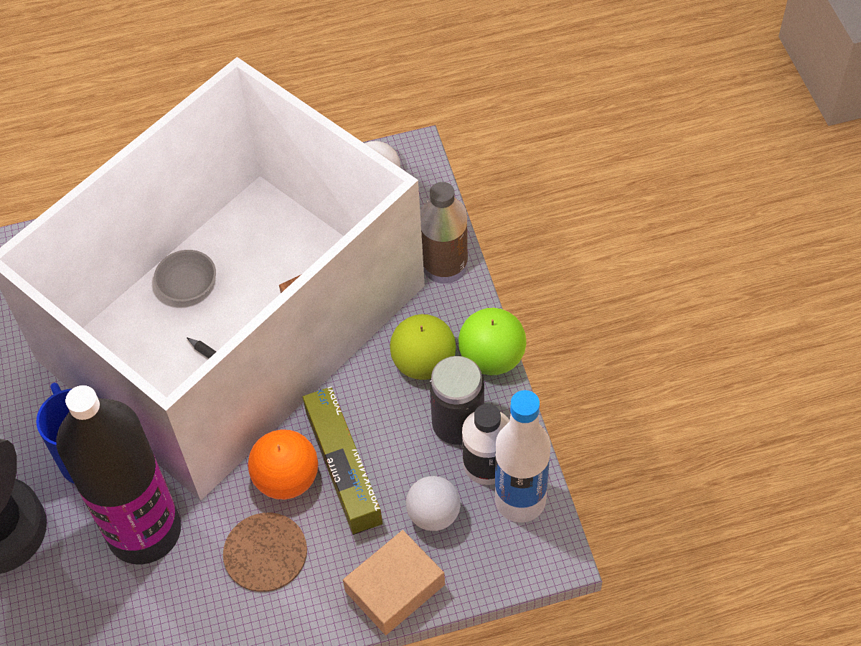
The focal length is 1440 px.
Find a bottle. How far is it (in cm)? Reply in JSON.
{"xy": [118, 476], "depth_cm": 148.4}
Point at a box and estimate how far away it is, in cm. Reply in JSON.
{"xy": [394, 582], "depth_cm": 160.2}
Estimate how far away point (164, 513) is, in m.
1.612
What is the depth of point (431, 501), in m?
1.628
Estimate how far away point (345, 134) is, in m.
1.713
